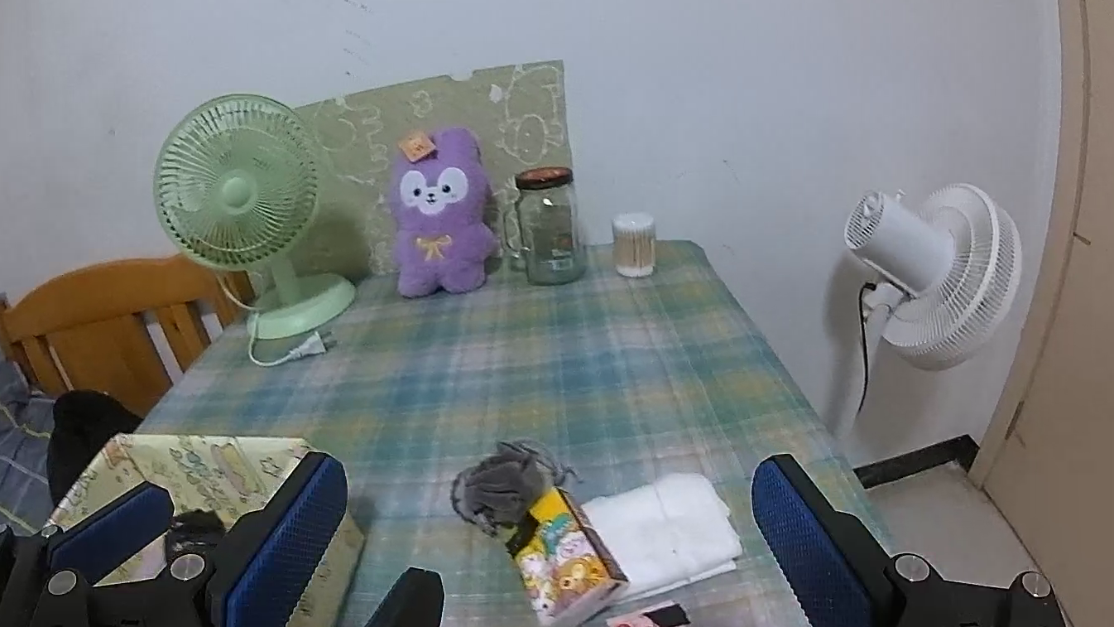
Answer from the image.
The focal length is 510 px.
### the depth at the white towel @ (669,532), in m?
Around 0.274 m.

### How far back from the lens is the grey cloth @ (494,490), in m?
Around 0.298 m.

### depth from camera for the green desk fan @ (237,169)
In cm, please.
Around 48.3 cm.

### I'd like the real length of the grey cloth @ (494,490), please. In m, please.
Around 0.072 m.

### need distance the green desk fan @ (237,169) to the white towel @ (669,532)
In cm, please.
Around 55.4 cm.

